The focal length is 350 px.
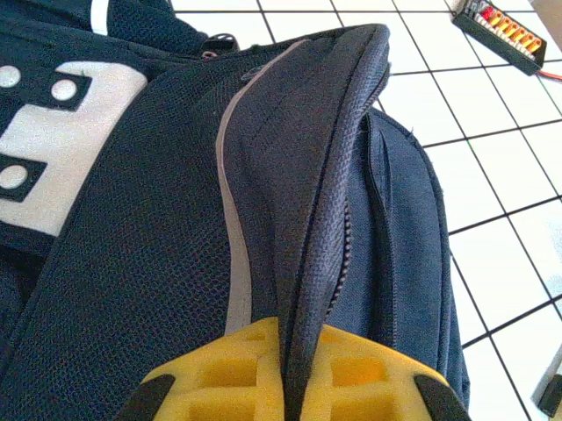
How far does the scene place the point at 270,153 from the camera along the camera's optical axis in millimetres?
102

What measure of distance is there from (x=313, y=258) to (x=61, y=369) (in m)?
0.121

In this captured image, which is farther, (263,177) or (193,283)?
(193,283)

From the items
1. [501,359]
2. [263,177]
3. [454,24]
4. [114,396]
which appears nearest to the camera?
[263,177]

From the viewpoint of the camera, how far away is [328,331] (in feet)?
0.274

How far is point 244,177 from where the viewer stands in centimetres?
12.4

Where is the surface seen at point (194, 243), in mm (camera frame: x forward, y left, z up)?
(144, 35, -13)

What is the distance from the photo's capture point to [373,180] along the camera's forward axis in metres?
0.193

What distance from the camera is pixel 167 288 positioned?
138 millimetres

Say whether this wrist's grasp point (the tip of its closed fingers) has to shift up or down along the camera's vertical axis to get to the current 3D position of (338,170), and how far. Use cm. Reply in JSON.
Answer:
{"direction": "up", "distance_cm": 4.3}

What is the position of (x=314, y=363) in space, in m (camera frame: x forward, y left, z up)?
(0.068, -0.007, -0.030)

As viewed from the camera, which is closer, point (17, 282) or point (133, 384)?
point (133, 384)

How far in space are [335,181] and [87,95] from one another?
18.9cm

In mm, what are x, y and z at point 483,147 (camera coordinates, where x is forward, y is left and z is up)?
(419, -248, 79)

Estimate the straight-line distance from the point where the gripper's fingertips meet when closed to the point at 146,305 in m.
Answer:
0.069

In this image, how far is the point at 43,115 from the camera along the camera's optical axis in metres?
0.193

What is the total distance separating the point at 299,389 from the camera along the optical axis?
6.2cm

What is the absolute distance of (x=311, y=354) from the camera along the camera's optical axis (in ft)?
0.217

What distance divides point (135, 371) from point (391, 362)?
4.06 inches

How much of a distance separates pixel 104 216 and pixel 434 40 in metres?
0.485

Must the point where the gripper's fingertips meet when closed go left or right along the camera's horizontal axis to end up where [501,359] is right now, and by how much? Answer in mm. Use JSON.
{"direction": "right", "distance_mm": 207}

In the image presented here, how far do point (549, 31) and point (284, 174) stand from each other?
0.714 meters

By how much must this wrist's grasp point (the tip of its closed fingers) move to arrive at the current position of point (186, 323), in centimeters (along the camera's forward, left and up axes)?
(3.9, 3.7, -0.8)

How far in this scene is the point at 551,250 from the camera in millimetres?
391

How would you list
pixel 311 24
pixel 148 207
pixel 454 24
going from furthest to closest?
pixel 454 24, pixel 311 24, pixel 148 207

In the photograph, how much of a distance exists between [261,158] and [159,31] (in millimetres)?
212

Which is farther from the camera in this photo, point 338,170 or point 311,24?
point 311,24
